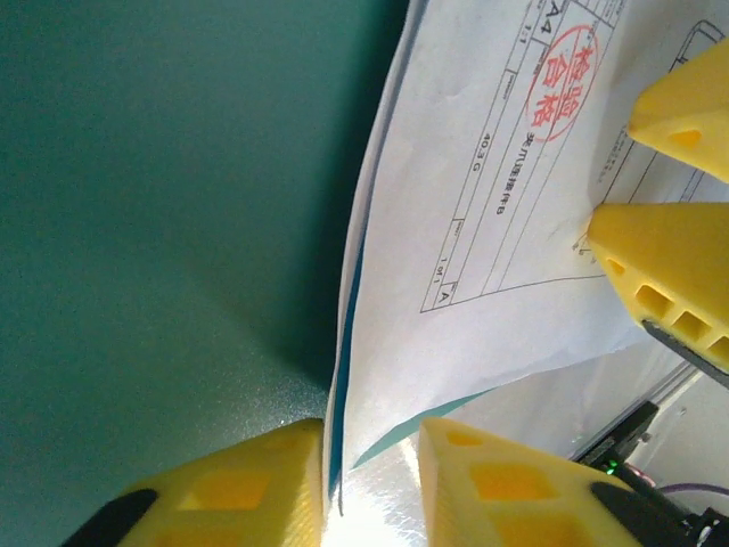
how far away is the white sheet at (490, 218) from the blue sheet at (345, 331)
Answer:
4.5 cm
What's the camera's distance to pixel (341, 260)?
Answer:
8.7 cm
What distance separates pixel (385, 414) from the camera?
Answer:
12.3 cm
Tell which is farther away: pixel (583, 454) or the white sheet at (490, 218).
Answer:
Pixel (583, 454)
In this picture, how far from the camera is the blue sheet at (345, 331)?
Answer:
9.5 cm
Depth reading at pixel (214, 483)?
Answer:
6.8 cm
what depth is pixel (296, 293) at
Answer:
8.5 cm
Between pixel (583, 454) and pixel (214, 483), what's the distance?
Answer:
33.5 cm
